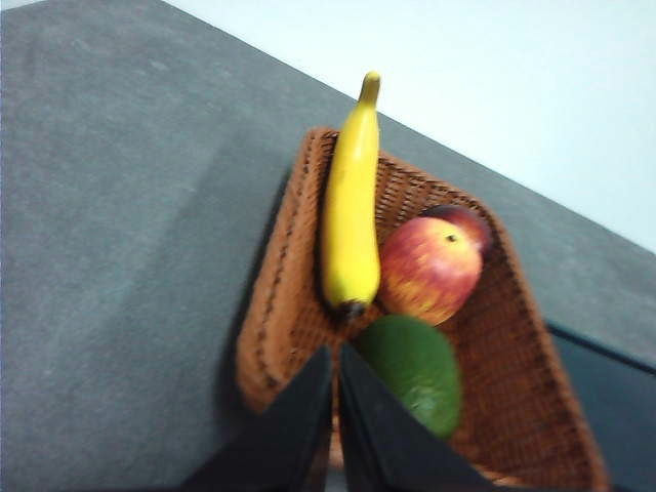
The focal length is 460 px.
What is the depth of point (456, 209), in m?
0.373
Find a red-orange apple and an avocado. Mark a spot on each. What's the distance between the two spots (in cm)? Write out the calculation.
Red-orange apple: at (431, 269), depth ≈ 30.1 cm
Avocado: at (418, 371), depth ≈ 22.9 cm
Gap across the image ≈ 5.1 cm
Depth gap = 30.1 - 22.9 = 7.2 cm
Distance = √(gap across the image² + depth gap²) = √(5.1² + 7.2²) = 8.8 cm
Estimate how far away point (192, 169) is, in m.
0.375
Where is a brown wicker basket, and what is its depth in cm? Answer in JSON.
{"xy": [275, 308], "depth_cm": 21.2}
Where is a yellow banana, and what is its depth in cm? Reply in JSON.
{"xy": [351, 220], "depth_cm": 32.1}
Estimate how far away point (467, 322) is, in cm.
36.1
